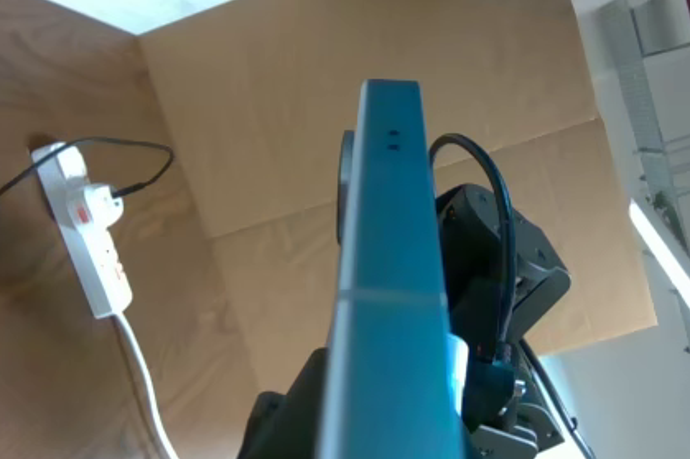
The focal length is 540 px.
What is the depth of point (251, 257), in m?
1.06
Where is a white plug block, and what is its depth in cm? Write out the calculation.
Location: (88, 209)
Endpoints: (64, 150), (126, 304)
Span in pixels = sqrt((126 - 64)^2 + (304 - 150)^2) = 166 px
Physical span: about 19.4 cm
Distance = focal length * physical span / span in pixels = 540 * 19.4 / 166 = 63.1 cm
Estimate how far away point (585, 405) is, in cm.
374.0
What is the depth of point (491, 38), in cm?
96.2
